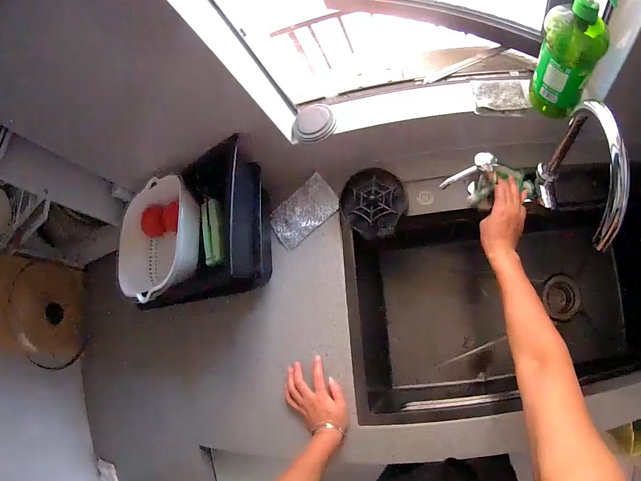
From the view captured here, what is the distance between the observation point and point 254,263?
548 mm

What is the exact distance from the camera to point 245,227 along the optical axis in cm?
55.8

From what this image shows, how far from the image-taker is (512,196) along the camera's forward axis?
0.49 metres

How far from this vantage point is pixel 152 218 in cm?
61.8

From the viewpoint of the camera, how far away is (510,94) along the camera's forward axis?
446 millimetres

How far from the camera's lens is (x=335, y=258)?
607 millimetres

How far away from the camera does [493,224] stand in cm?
47.7

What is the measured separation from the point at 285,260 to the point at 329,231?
0.10 m

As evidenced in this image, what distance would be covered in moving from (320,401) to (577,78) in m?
0.66

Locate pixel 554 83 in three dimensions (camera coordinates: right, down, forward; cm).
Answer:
(32.4, -24.2, 34.8)

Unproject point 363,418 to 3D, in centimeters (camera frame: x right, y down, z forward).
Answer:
(6.8, 31.5, 51.8)

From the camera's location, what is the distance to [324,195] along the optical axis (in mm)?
644

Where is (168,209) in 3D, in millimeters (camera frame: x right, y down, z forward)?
(-302, -65, 599)

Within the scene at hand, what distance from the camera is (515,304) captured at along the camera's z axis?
39.0 centimetres
